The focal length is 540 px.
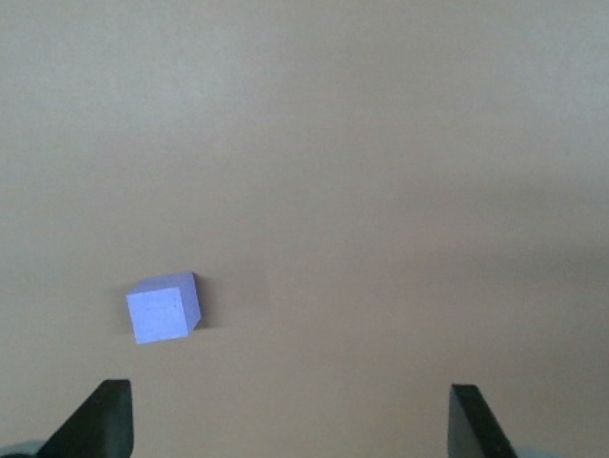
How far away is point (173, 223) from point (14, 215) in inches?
7.67

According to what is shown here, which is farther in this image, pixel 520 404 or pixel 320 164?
pixel 520 404

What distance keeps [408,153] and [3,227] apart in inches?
19.57

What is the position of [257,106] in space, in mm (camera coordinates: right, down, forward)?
(-53, -141, 619)

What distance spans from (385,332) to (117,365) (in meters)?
0.34

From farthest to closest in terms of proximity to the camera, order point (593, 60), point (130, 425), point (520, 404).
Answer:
1. point (520, 404)
2. point (593, 60)
3. point (130, 425)

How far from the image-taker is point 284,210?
0.64m

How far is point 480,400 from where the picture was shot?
0.455 feet

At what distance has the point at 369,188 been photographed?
24.84 inches

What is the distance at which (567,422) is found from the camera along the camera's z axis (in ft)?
2.22

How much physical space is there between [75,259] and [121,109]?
194 millimetres

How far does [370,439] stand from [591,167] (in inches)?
16.95

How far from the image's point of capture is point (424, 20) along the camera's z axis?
1.928 feet

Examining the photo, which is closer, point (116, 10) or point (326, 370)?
point (116, 10)

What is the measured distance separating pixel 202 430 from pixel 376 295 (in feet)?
0.94

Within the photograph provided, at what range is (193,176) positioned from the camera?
2.103 feet

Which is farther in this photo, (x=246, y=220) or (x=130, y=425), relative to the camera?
(x=246, y=220)

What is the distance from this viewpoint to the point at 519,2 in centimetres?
57.7

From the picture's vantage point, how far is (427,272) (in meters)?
0.65

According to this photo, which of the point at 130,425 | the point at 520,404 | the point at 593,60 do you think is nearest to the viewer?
the point at 130,425

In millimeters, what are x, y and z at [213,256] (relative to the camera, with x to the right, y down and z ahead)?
(-110, 33, 660)

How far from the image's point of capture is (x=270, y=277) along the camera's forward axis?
661 millimetres

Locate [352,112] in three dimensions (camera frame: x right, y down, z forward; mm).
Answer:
(55, -134, 614)
